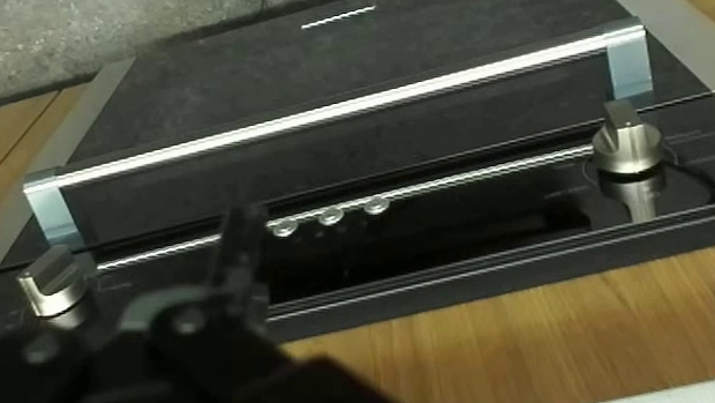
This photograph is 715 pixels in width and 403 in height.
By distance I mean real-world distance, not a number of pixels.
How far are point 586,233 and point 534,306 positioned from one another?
0.162 feet

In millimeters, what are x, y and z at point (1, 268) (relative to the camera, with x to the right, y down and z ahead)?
(-261, 48, 617)

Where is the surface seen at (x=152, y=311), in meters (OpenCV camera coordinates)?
(-0.124, 0.066, 0.514)

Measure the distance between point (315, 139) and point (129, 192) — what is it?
0.15m

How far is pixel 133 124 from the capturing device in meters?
0.71

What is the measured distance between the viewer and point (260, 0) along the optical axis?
1.14 m

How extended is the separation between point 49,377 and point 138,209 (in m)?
0.54

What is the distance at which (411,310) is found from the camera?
471 millimetres

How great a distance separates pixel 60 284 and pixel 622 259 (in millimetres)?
338

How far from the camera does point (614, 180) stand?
19.35 inches

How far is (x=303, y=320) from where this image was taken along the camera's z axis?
0.48 meters

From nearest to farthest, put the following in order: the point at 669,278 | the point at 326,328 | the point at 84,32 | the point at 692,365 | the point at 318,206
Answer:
the point at 692,365 → the point at 669,278 → the point at 326,328 → the point at 318,206 → the point at 84,32

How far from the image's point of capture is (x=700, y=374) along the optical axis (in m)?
0.38

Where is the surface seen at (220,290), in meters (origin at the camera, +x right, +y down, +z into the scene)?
(-0.021, 0.013, 0.128)

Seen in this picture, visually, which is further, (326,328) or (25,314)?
(25,314)

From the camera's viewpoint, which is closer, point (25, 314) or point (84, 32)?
point (25, 314)

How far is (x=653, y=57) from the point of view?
604 millimetres

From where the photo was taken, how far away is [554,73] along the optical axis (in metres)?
0.57

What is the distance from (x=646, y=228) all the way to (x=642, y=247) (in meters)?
0.01

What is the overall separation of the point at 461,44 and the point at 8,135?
615 mm

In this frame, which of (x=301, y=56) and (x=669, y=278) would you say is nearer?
(x=669, y=278)

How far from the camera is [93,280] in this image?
571mm

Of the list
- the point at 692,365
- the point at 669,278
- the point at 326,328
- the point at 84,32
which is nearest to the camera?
the point at 692,365
